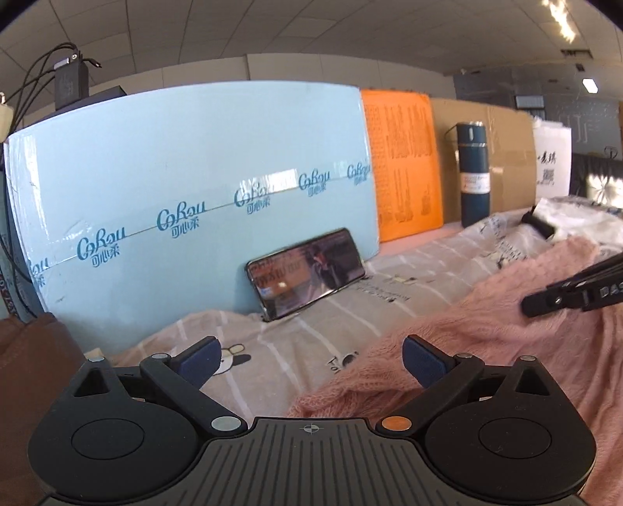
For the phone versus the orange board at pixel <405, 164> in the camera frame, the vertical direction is down.
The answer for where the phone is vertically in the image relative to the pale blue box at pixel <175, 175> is down.
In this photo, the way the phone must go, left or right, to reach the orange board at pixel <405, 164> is right.
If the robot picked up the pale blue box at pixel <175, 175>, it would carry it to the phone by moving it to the right in the frame.
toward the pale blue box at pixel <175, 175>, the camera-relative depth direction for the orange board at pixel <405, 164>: closer
